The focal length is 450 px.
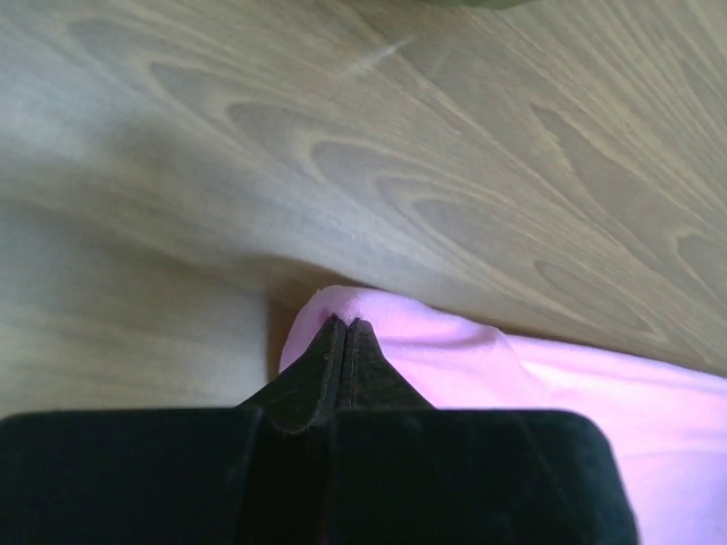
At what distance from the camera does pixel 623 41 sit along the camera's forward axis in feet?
0.85

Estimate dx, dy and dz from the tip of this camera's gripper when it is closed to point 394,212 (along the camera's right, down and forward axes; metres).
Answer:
(0.019, -0.047, 0.058)

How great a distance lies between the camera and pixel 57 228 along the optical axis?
14.5cm

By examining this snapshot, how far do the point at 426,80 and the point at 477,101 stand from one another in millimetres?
32

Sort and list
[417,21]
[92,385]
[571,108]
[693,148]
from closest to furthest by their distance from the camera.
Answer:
[92,385] < [417,21] < [571,108] < [693,148]

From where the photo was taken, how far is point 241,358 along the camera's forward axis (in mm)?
186

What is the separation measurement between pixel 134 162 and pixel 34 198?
0.03 metres

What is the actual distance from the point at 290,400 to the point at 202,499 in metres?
0.05

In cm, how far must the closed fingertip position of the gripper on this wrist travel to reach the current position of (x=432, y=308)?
9.0

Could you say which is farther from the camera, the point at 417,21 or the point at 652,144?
the point at 652,144

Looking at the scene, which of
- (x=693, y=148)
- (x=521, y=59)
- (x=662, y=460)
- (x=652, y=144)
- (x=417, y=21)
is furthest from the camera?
(x=662, y=460)

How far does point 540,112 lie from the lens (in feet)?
0.78

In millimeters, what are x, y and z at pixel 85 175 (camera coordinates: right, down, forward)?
(-93, -34, 146)

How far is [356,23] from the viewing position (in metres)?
0.18

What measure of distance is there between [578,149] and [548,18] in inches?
2.89

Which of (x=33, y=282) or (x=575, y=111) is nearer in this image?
(x=33, y=282)

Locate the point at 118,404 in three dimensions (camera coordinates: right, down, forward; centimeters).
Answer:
(-9.4, 4.8, 16.6)

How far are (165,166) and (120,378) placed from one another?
8.0 centimetres

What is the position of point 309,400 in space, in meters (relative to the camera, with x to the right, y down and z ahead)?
(-0.010, 0.022, 0.081)

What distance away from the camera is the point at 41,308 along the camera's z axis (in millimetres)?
148

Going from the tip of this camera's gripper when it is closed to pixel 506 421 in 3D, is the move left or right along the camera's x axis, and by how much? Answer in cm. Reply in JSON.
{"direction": "right", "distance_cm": 1.6}

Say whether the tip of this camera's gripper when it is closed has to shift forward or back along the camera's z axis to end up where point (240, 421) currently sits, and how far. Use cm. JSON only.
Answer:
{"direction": "back", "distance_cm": 11.5}

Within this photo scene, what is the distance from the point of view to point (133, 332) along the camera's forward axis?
163 mm

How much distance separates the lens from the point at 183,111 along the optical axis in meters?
0.16

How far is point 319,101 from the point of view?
0.18 meters

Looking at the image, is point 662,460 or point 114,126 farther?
point 662,460

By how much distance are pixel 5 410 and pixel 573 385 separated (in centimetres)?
30.1
